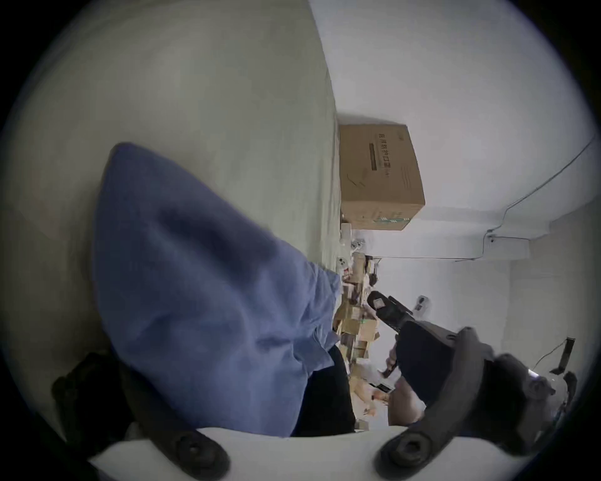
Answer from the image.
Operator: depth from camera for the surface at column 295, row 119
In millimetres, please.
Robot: It's roughly 198 mm from the lens.
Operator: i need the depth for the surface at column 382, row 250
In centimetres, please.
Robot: The camera is 304 cm from the surface at column 382, row 250.
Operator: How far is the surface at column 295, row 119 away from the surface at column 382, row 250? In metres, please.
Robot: They're about 3.23 m apart.
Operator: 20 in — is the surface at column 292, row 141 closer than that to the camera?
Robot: yes
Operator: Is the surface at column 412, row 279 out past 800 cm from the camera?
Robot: no
